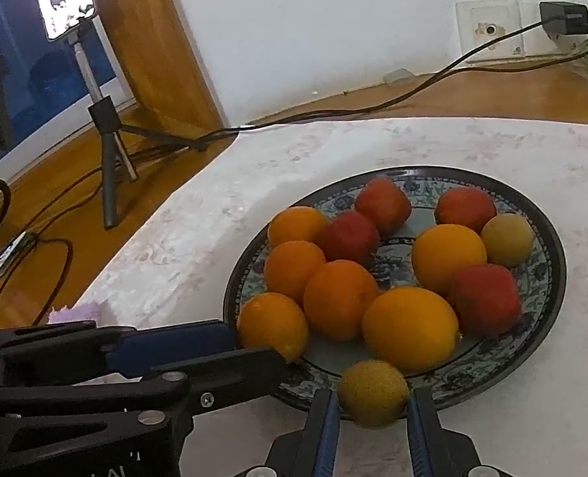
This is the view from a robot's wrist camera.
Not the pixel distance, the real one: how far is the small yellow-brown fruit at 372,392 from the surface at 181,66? Estimated: 49cm.
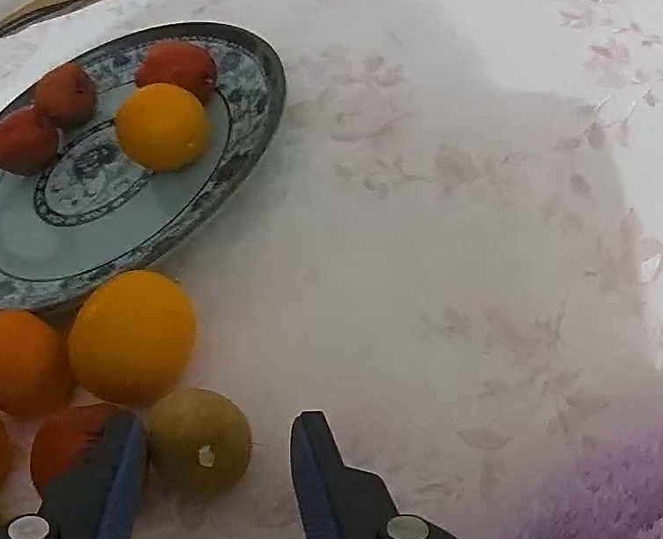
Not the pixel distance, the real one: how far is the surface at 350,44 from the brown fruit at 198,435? Estimated: 19cm.
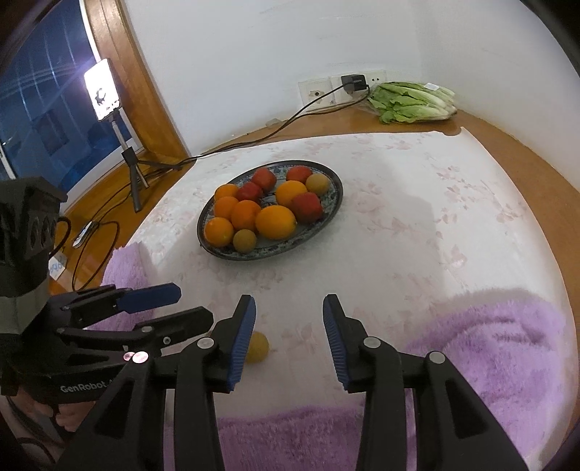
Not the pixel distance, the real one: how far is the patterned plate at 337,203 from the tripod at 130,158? Estimated: 49cm.
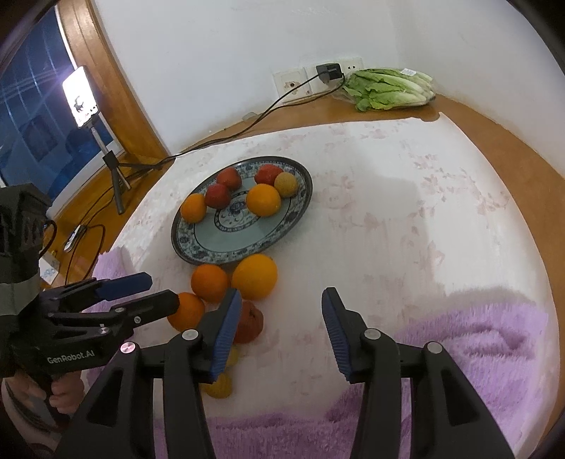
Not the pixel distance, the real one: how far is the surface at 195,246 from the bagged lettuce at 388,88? Estimated: 45cm.
